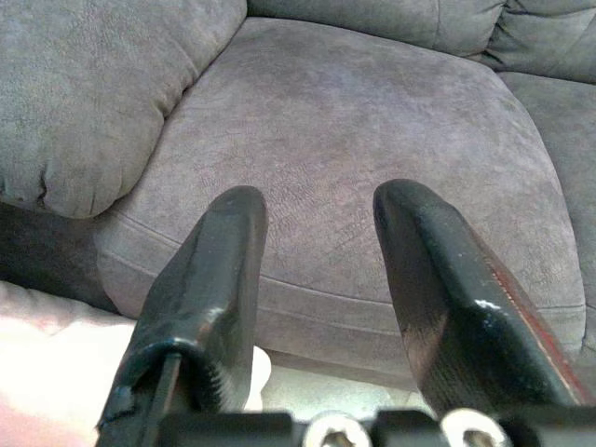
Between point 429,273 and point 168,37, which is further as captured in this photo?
point 168,37

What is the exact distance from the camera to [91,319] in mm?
402

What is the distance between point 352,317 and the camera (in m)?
0.370

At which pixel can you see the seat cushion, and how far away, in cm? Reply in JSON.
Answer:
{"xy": [372, 167], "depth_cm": 38.7}

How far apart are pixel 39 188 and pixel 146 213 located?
0.088 meters

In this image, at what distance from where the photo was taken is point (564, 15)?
62.9cm

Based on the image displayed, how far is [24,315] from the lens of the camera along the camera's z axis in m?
0.385

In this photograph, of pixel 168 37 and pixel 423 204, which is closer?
pixel 423 204

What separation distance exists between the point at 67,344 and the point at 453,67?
0.626 m

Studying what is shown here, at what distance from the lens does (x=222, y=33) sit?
1.700 ft

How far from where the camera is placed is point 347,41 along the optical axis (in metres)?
0.579

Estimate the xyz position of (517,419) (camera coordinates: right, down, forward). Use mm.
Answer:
(31, 29, 54)

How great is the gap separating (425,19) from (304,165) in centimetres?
42.4

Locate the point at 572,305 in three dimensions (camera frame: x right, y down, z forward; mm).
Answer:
(275, 90, 377)

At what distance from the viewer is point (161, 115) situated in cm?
37.1

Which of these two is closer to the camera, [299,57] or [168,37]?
[168,37]

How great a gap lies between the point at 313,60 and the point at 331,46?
2.76 inches

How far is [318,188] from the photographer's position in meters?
0.367
